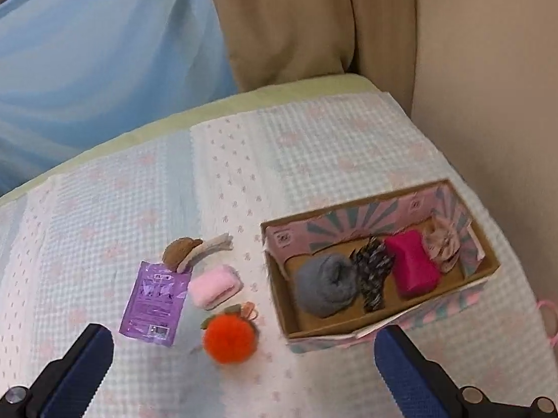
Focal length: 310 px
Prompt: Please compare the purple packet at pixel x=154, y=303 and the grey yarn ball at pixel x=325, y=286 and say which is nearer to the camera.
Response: grey yarn ball

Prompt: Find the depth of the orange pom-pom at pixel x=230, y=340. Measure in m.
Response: 0.417

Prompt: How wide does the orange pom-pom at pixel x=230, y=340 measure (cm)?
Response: 7.9

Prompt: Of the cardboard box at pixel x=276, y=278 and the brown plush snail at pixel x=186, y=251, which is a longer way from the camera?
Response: brown plush snail

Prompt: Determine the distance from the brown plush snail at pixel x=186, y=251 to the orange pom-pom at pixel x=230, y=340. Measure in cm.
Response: 18.7

